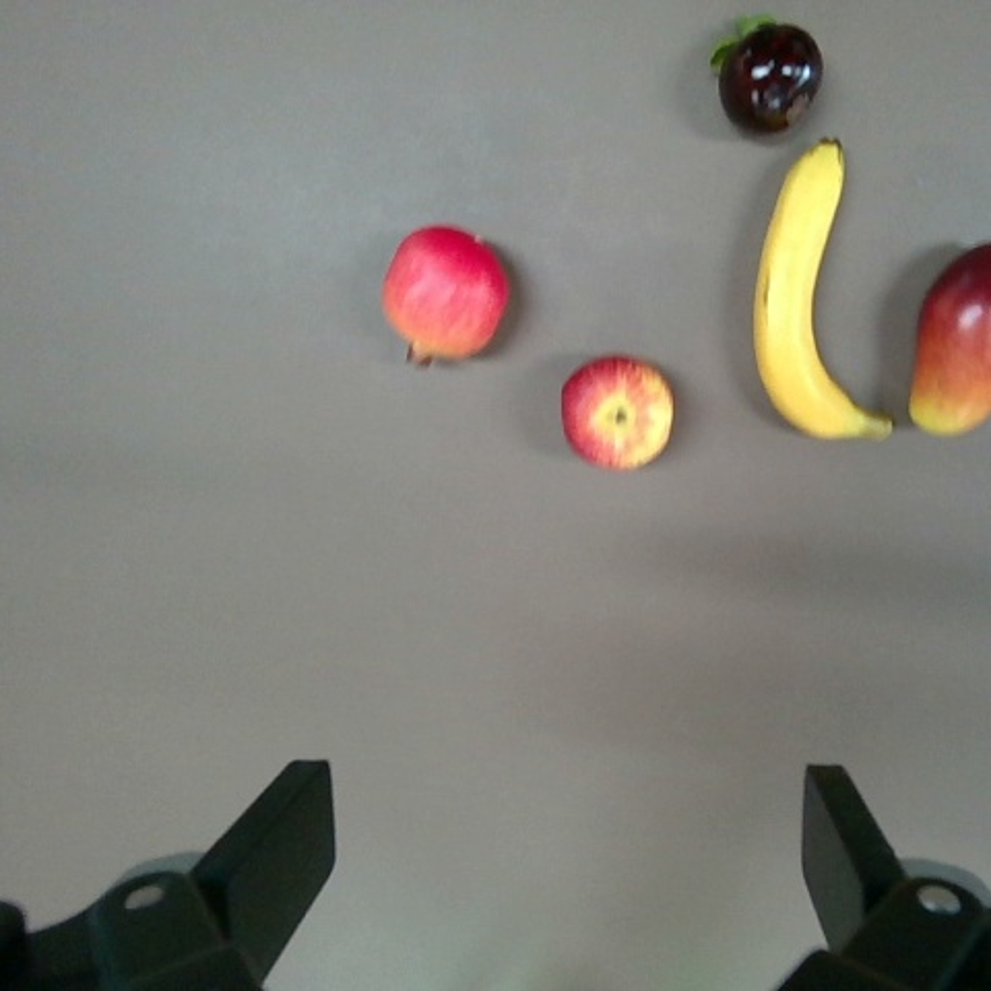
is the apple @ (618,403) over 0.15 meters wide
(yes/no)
No

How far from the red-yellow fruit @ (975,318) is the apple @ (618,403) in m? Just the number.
0.221

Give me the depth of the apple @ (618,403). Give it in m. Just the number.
0.492

